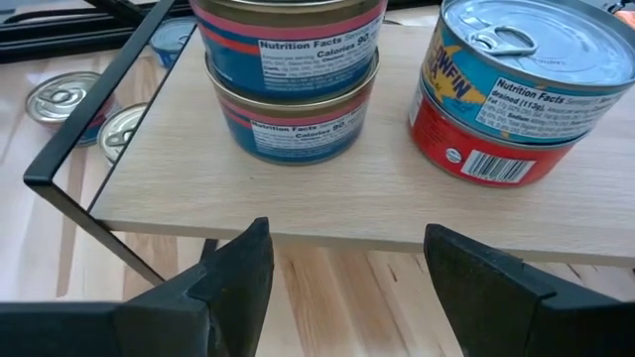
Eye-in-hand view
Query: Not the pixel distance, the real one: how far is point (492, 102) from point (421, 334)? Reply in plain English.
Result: About 202 millimeters apart.
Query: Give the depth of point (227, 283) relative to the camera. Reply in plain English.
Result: Estimated at 68 millimeters.
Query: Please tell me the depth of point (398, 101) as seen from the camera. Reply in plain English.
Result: It's 200 millimeters away.
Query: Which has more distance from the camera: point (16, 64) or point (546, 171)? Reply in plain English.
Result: Farther: point (16, 64)
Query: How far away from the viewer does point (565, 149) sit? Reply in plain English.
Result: Looks like 144 millimeters.
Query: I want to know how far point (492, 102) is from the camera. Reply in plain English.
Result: Roughly 130 millimeters.
